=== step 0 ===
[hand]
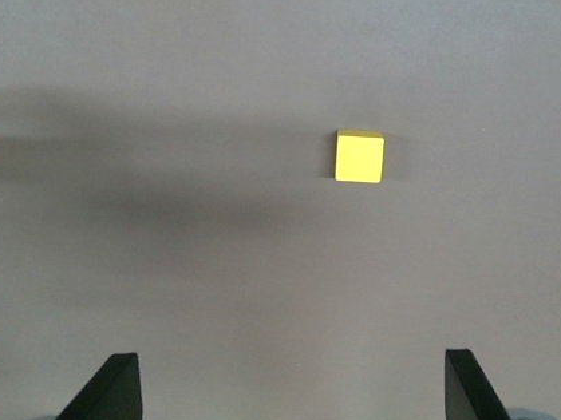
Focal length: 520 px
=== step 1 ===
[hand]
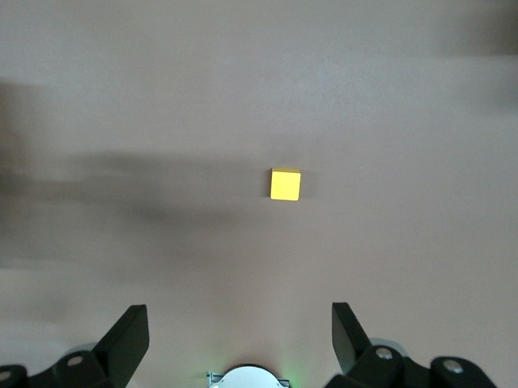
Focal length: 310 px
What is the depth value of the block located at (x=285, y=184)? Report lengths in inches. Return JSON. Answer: {"value_in": 21.5}
